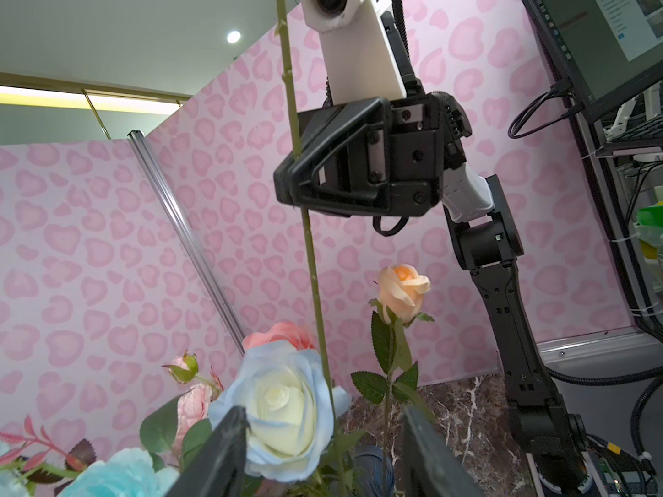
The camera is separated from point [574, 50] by 45.5 centimeters.
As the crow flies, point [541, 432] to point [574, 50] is 50.9 centimeters.
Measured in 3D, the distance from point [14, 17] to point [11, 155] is 166.1 centimeters.
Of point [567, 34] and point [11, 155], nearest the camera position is point [567, 34].
